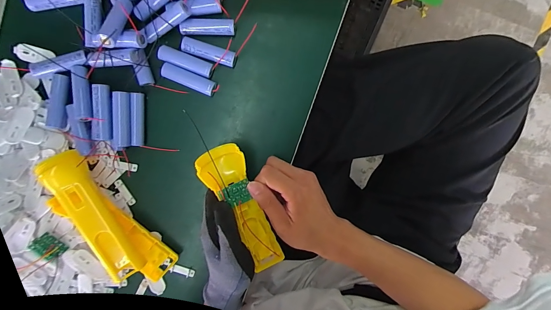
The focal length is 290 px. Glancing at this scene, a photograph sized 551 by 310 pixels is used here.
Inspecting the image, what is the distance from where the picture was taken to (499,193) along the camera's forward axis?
1.159m

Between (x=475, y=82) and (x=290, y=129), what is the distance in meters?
0.262

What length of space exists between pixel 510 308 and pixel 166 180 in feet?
1.404

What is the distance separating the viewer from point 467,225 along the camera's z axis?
49.0cm

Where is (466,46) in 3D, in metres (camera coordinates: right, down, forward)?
(0.272, -0.156, 0.413)

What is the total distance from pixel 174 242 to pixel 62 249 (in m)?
0.130

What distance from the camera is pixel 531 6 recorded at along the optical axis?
3.554 feet

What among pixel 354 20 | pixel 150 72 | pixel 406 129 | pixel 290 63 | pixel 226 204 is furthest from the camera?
pixel 354 20

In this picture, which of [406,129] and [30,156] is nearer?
[30,156]

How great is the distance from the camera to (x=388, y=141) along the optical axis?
458mm

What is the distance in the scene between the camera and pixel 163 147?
376 millimetres

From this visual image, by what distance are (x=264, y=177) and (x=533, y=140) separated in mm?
1318

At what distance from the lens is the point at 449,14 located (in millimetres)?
1093

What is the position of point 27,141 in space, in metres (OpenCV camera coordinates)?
(-0.290, -0.015, 0.339)

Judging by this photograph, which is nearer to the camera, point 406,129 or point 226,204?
point 226,204

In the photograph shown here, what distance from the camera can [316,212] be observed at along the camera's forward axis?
32.7 cm

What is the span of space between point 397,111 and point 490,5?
1032 mm

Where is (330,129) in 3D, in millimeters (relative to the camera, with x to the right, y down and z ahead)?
(82, -38, 431)

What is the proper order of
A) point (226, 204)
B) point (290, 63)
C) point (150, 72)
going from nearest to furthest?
point (226, 204) < point (150, 72) < point (290, 63)

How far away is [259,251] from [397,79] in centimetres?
30.7

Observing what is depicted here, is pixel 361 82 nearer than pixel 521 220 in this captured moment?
Yes

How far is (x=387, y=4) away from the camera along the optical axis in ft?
3.132

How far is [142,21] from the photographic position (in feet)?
1.130
